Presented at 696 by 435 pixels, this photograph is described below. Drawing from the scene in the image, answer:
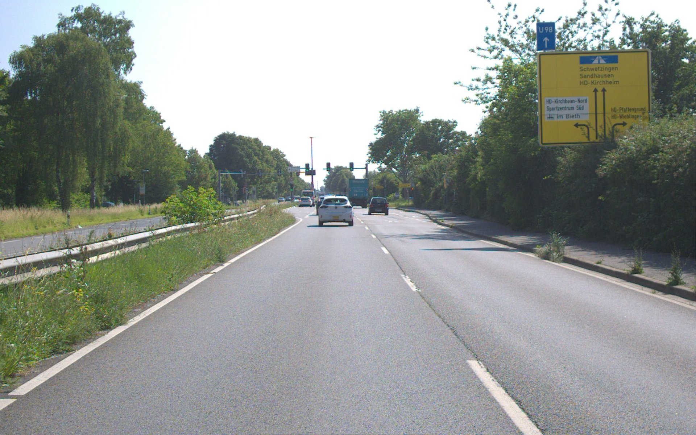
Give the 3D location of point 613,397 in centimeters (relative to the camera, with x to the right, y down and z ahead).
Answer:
(205, 140, 950)

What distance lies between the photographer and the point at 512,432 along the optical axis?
8.09 meters

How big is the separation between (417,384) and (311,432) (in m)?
2.08

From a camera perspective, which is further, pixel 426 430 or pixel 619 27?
pixel 619 27

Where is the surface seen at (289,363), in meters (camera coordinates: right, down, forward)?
(-0.51, 1.34, 11.17)

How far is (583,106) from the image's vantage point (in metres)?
39.7

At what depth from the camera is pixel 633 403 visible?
9.22 metres

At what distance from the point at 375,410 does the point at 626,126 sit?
32399 mm

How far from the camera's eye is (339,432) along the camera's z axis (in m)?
8.07

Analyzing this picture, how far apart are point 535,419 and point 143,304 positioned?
808 centimetres

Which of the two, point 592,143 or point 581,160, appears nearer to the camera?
point 592,143

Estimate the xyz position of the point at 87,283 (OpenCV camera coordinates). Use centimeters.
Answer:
(-281, 76, 1350)

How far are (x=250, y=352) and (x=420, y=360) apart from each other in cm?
167

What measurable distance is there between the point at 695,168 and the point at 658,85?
1426 centimetres

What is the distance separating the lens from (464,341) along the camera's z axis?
42.4 feet

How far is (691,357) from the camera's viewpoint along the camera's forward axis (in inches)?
467

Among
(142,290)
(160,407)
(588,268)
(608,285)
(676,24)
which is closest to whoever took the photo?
(160,407)

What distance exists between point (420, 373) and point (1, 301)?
372 centimetres

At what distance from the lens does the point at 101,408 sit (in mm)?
8888

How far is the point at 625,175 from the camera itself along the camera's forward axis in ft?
117

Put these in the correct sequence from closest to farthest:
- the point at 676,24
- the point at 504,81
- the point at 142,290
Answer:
the point at 142,290 → the point at 676,24 → the point at 504,81

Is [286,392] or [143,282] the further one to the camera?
[143,282]

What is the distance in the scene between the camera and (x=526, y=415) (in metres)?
8.71
